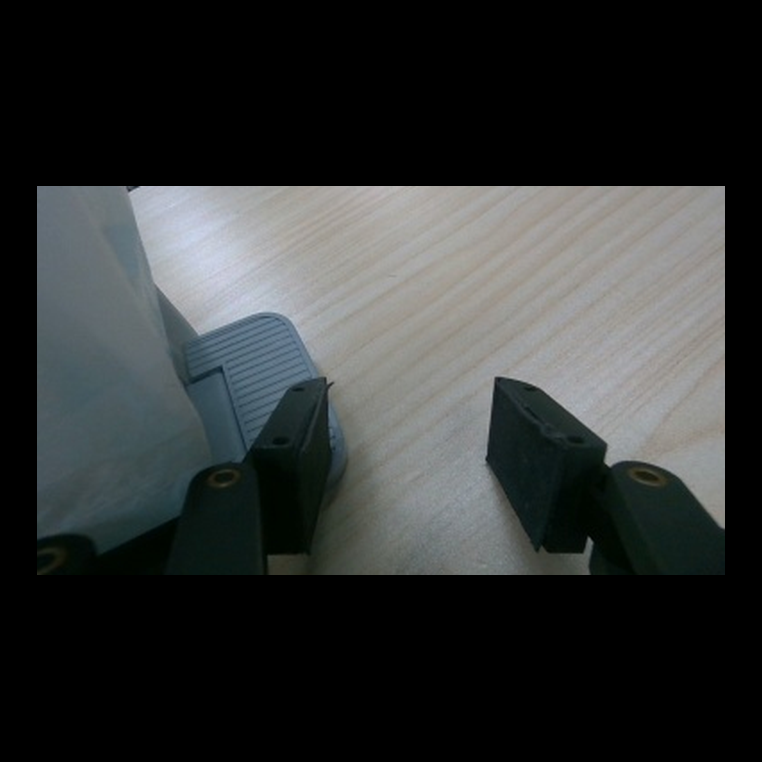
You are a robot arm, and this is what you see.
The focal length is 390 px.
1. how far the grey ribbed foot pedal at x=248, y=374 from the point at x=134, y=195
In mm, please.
Around 222 millimeters.
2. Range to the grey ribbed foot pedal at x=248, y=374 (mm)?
It's 137 millimeters away.
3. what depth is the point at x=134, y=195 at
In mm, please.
Around 269 millimeters.
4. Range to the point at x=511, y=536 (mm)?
I'd say 102 millimeters.
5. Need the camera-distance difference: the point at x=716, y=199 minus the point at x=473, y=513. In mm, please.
The point at x=716, y=199 is farther by 45 millimeters.
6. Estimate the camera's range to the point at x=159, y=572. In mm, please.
Close to 61 millimeters.
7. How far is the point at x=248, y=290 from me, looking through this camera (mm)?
That's 183 millimeters.
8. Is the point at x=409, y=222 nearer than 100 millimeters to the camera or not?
no
